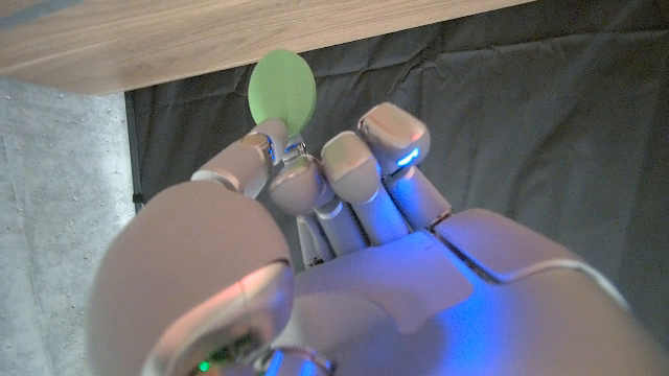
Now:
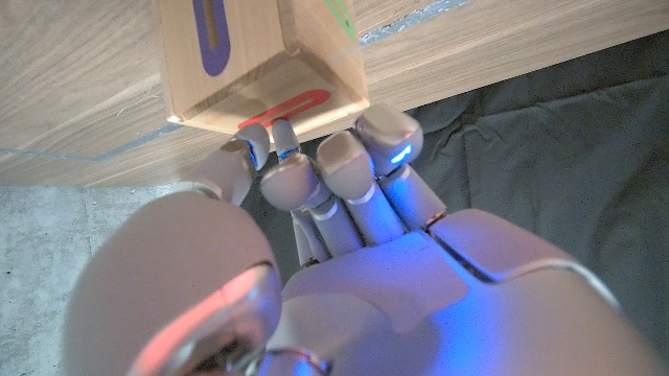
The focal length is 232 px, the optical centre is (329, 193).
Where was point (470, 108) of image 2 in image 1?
[432, 43]
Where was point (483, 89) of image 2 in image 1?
[446, 23]
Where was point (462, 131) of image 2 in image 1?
[421, 67]
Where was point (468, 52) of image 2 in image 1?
out of view
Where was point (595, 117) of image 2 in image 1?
[536, 67]
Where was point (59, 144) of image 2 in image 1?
out of view
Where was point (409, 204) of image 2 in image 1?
moved
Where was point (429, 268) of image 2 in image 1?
moved
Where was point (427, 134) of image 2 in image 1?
[388, 66]
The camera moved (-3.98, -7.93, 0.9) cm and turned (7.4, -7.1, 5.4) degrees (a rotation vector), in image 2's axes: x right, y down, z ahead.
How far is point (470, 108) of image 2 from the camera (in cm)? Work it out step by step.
Same point in image 1: (432, 43)
Lens distortion: small, but non-square pixels can throw off triangulation
Estimated depth ≈ 45.0 cm
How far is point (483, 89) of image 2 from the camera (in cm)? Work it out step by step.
Same point in image 1: (446, 23)
Lens distortion: small, but non-square pixels can throw off triangulation
Estimated depth ≈ 44.1 cm
